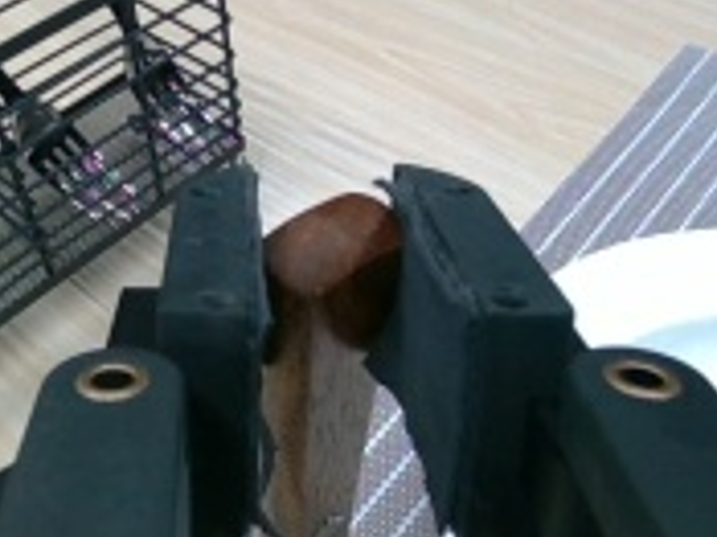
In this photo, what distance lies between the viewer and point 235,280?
0.263ft

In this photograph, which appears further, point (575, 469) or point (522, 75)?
point (522, 75)

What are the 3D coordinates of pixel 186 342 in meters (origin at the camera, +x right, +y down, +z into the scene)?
(-0.015, 0.006, 0.075)

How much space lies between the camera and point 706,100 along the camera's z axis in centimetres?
43.4

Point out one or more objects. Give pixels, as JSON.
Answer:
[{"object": "fork", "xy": [321, 383]}]

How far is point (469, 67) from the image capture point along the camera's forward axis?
45.3 cm

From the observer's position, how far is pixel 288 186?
1.309ft

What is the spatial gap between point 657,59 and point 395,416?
0.246 metres

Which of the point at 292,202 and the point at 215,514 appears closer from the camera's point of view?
the point at 215,514

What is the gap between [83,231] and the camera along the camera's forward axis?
1.145ft

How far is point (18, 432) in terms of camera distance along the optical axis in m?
0.317

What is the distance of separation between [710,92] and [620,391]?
1.322 feet

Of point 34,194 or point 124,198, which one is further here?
point 34,194

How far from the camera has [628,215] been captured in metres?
0.386

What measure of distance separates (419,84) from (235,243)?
0.372 metres

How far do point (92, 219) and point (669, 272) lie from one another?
214mm

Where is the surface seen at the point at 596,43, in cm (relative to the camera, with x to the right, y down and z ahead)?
(12.0, -11.6, 46.6)

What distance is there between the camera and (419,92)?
0.441 m
